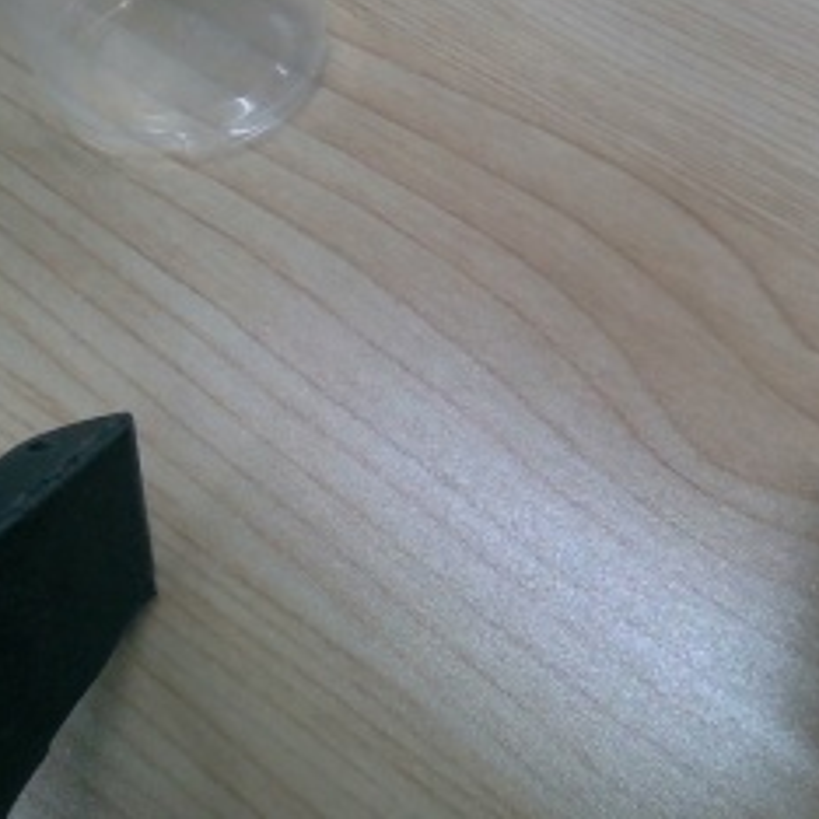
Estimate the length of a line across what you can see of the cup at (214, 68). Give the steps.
Actual size ~ 5.2 cm
Edge pixels: (33, 68), (320, 68)
Size in the image = 320 - 33 = 287 px
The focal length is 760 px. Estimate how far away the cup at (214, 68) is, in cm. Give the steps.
Distance = focal length * actual size / size in the image = 760 * 5.2 / 287 = 13.8 cm
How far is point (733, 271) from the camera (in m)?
0.118
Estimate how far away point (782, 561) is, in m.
0.099
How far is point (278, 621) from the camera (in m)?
0.096
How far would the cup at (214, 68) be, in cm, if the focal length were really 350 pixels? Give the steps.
Distance = focal length * actual size / size in the image = 350 * 5.2 / 287 = 6.3 cm
